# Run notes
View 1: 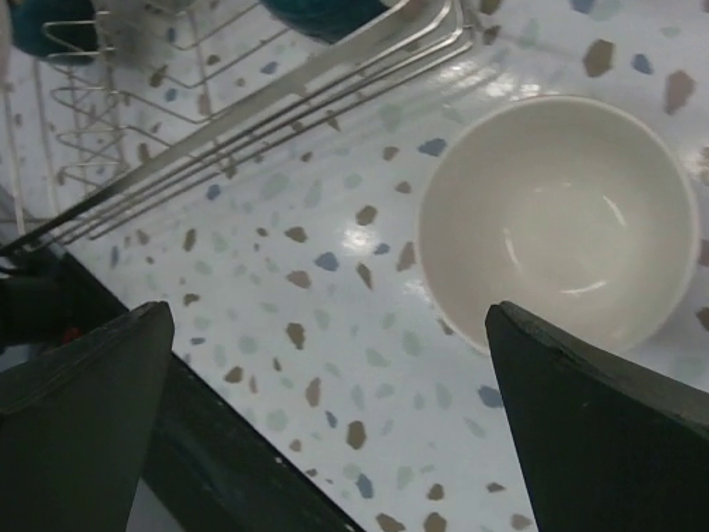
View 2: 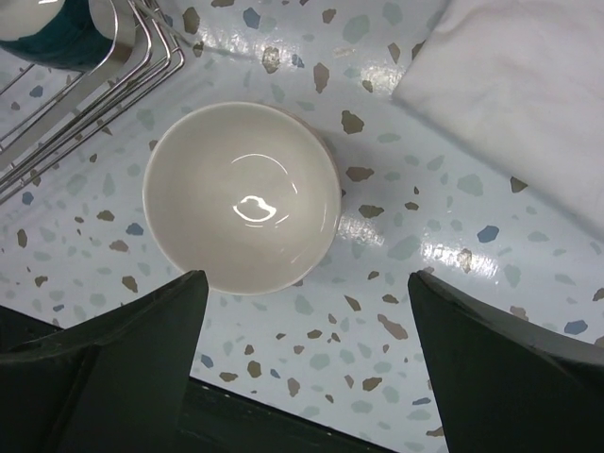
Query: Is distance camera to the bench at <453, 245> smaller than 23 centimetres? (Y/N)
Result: N
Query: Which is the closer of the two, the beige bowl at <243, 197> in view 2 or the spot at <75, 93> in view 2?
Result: The beige bowl at <243, 197> in view 2 and the spot at <75, 93> in view 2 differ in depth, and the closer of them is the spot at <75, 93> in view 2.
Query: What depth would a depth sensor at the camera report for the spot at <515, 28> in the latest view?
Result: Measured from the camera, the spot at <515, 28> in the latest view is 22.2 centimetres away.
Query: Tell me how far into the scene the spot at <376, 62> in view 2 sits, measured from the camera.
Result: Looking through the camera, the spot at <376, 62> in view 2 is about 26.5 centimetres away.
